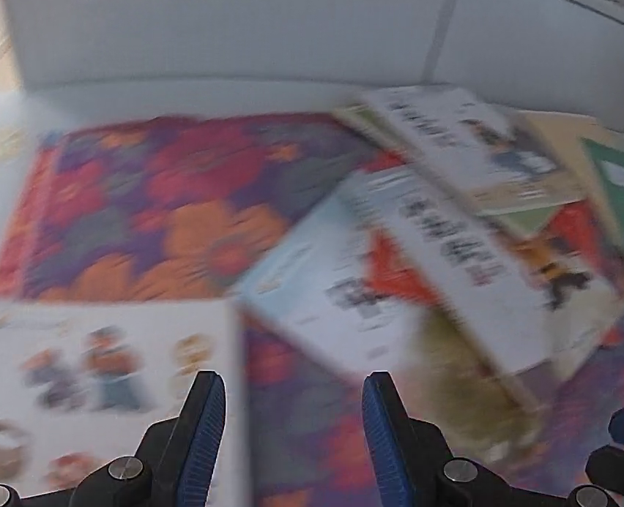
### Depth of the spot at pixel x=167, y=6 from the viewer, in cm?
39.9 cm from the camera.

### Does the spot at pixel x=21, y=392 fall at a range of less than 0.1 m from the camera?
no

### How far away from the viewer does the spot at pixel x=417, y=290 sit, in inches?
It's 12.0 in away.

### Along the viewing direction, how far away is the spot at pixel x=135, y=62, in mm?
I'd estimate 445 mm.

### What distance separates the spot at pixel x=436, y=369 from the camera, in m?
It's 0.273 m away.

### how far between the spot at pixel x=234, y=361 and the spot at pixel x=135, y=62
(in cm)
The distance is about 37.5 cm.

